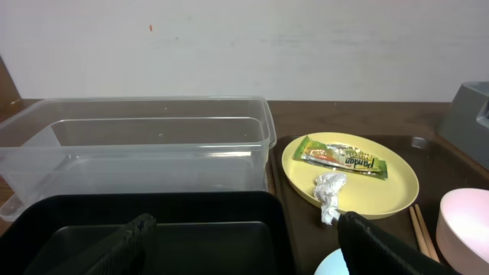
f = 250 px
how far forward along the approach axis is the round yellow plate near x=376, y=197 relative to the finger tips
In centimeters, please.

19.1 centimeters.

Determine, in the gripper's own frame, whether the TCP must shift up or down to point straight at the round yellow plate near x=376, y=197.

Down.

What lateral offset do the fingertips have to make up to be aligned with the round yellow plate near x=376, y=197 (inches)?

Right by 6.8 inches.

